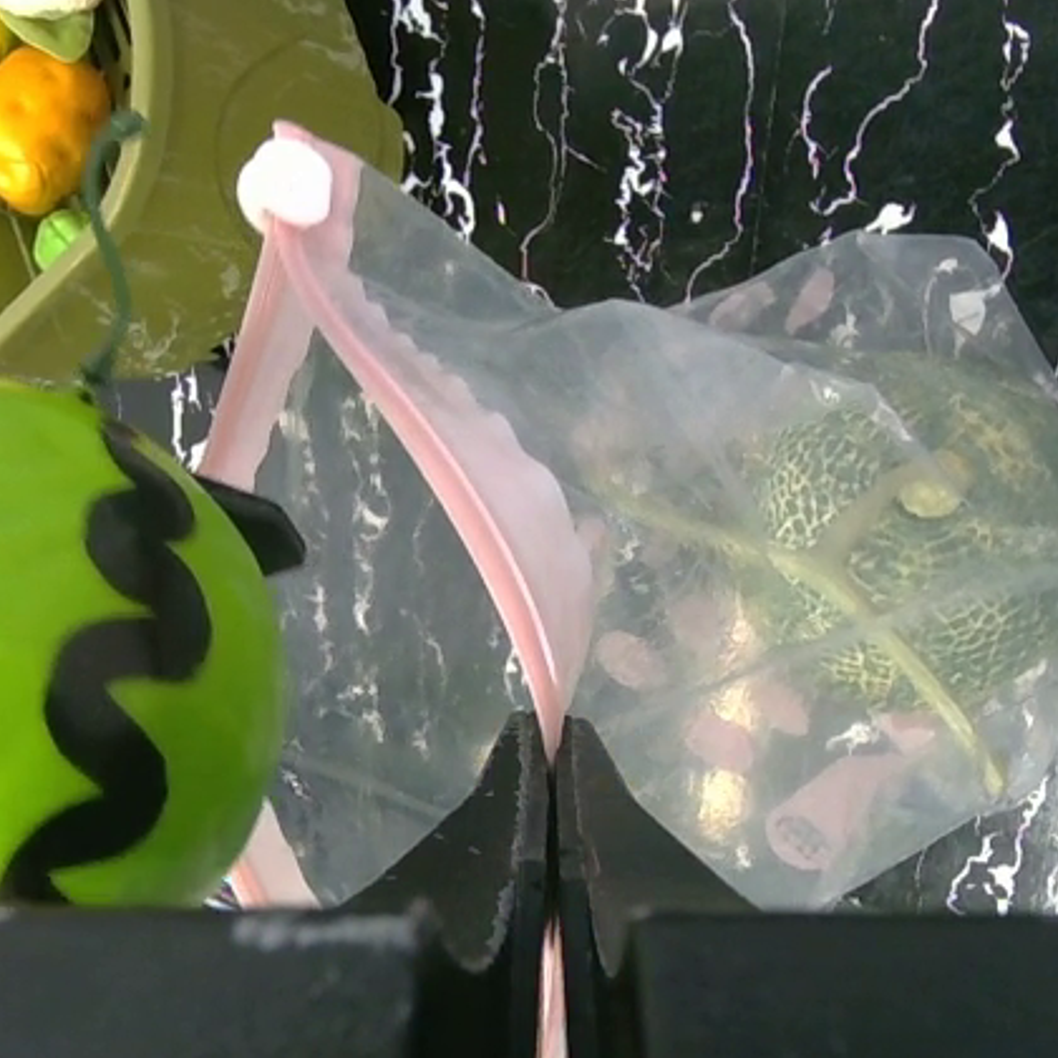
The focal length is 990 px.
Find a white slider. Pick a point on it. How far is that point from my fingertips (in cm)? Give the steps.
Where the fingertips would meet: at (552, 734), depth ≈ 14.9 cm
White slider: at (283, 185), depth ≈ 17.1 cm
Forward = object depth - fingertip depth = 17.1 - 14.9 = 2.2 cm
Right of the fingertips ≈ -4.7 cm
Down from the fingertips ≈ -9.3 cm
Straight-line distance = sqrt(forward^2 + right^2 + down^2) = sqrt(2.2^2 + (-4.7)^2 + (-9.3)^2) = 10.6 cm
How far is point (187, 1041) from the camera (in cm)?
3.1
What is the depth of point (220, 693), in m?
0.12
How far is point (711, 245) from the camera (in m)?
0.42
